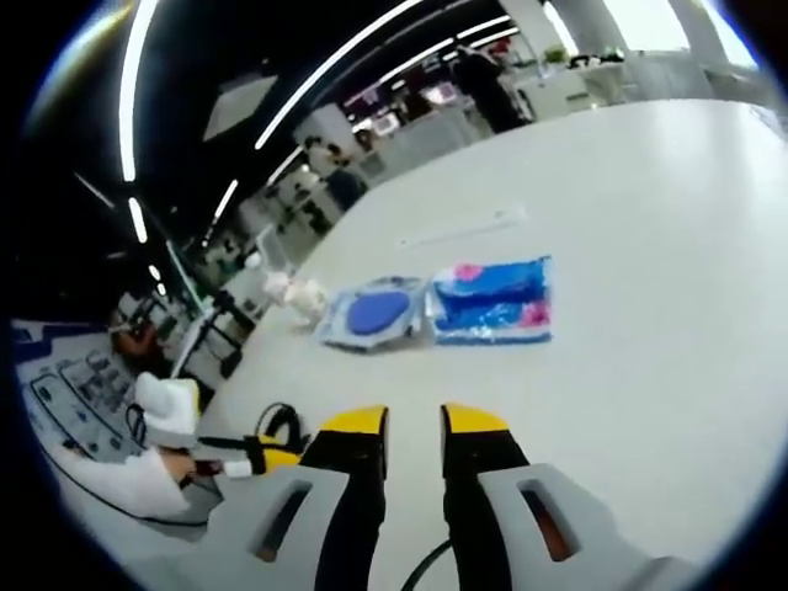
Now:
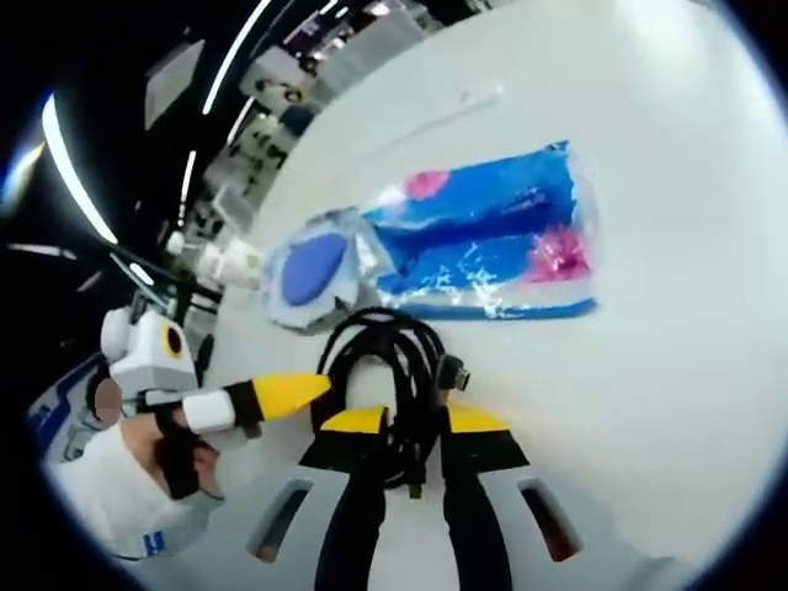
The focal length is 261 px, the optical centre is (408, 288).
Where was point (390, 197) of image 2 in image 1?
[446, 276]
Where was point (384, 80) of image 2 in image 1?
[435, 177]
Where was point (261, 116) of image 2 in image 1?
[304, 168]
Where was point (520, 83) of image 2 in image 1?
[535, 209]
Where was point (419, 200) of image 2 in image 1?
[464, 280]
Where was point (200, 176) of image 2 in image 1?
[235, 206]
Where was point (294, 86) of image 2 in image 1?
[344, 153]
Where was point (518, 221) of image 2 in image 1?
[516, 296]
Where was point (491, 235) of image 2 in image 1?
[502, 303]
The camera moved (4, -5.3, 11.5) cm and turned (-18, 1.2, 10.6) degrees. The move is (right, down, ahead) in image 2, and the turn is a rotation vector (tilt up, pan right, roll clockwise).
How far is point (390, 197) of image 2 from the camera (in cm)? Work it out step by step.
Match in image 1: (446, 276)
Lens distortion: small
Without the rotation = (446, 276) rotated by (18, -1.2, -10.6) degrees = (432, 183)
Disparity in x = 432 − 390 = 42 px
Pixels from centre = 432 − 408 = 24 px
Depth = (focal length × move right − pixels from centre × move ahead) / disparity = (261 × 4 − 24 × 11.5) / 42 = (1044 − 276) / 42 = 768 / 42 = 18.3 cm
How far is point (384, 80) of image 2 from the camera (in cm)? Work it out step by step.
Match in image 1: (435, 177)
Lens distortion: too large to triangulate
Depth by eye ≈ 46.1 cm
